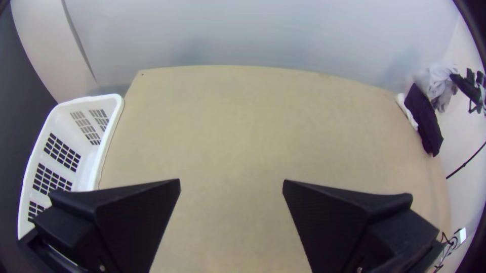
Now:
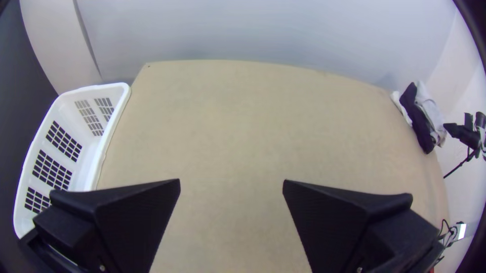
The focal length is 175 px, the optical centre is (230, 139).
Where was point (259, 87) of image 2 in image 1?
[258, 95]
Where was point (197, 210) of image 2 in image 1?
[194, 231]
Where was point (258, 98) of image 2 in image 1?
[257, 108]
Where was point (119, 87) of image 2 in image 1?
[112, 99]
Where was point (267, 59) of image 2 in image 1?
[266, 61]
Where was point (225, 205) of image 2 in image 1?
[221, 227]
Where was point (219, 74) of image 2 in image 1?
[215, 81]
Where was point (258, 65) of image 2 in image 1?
[257, 70]
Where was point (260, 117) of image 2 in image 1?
[259, 129]
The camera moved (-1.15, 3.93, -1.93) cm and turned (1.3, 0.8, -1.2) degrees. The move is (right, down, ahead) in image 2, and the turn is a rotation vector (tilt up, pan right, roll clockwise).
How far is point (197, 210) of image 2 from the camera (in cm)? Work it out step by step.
In image 1: (194, 231)
Lens distortion: too large to triangulate
Estimated depth ≈ 26.8 cm
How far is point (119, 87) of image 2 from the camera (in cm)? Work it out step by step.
In image 1: (112, 99)
Lens distortion: too large to triangulate
Estimated depth ≈ 41.4 cm
